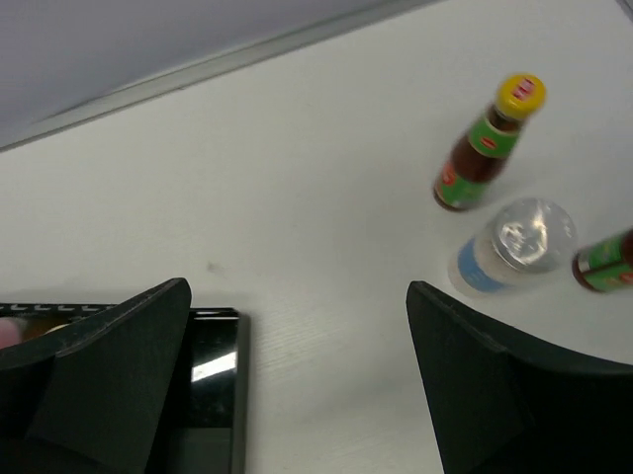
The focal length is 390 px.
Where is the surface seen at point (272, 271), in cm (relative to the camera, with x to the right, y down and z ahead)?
(-4.6, 3.2, 44.4)

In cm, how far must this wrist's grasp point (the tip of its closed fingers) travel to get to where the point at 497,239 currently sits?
19.7

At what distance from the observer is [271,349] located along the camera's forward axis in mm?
421

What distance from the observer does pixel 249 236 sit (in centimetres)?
45.7

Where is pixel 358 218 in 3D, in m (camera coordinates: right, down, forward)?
(0.053, -0.029, 0.451)

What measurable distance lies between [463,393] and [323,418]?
0.34m

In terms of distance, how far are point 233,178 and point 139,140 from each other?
143mm

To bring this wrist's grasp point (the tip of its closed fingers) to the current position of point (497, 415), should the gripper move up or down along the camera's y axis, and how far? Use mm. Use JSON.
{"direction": "down", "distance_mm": 17}

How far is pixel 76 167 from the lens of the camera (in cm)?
50.3

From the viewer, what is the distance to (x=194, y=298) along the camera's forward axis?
44.3 cm

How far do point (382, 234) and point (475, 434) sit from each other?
0.36m

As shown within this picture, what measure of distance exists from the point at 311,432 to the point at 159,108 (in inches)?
17.48

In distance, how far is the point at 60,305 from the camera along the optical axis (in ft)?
1.36

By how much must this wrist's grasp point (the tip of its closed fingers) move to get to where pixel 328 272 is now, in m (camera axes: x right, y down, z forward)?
(0.024, 0.016, 0.288)

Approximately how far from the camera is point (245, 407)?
0.41 m

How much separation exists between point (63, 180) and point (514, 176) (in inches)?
22.17

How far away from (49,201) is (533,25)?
2.194ft

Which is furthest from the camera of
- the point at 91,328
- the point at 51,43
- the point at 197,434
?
the point at 51,43

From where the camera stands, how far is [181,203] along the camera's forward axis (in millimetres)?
476

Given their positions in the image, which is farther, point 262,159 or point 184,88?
point 184,88

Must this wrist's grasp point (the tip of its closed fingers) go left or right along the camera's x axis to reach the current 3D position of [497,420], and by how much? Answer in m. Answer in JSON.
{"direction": "right", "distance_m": 0.043}

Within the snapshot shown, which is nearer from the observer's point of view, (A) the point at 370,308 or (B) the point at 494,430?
(B) the point at 494,430

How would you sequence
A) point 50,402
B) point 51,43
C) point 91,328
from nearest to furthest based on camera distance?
point 50,402, point 91,328, point 51,43

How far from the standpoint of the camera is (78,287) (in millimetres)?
459

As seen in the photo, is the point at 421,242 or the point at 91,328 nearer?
the point at 91,328

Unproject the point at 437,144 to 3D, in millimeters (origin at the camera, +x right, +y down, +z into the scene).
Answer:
(151, -120, 466)

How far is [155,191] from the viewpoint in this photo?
48.3 cm
